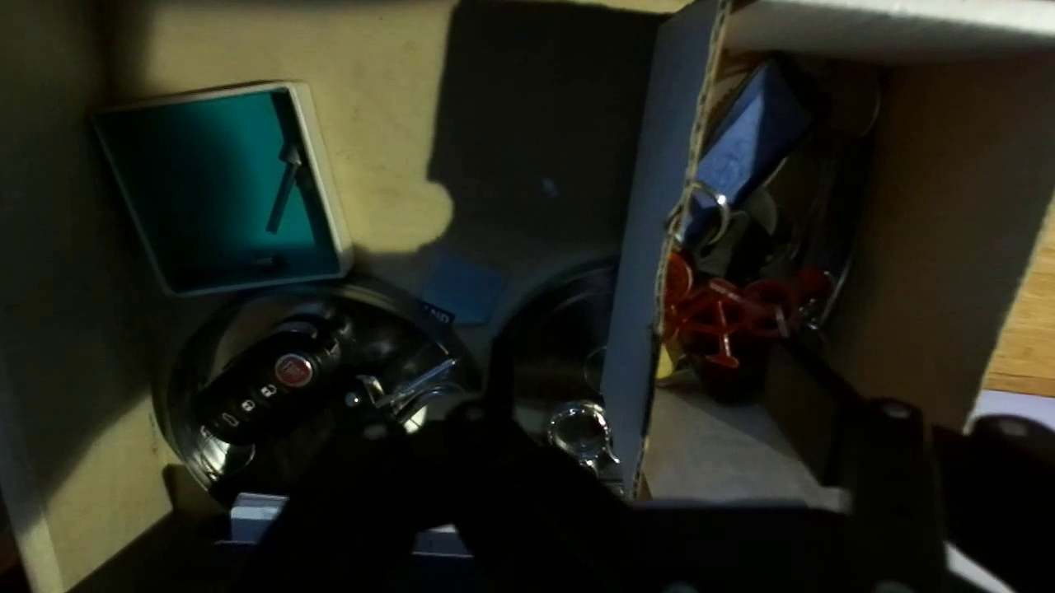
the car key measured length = 7.6 cm
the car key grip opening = 3.4 cm
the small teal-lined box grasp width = 7.4 cm
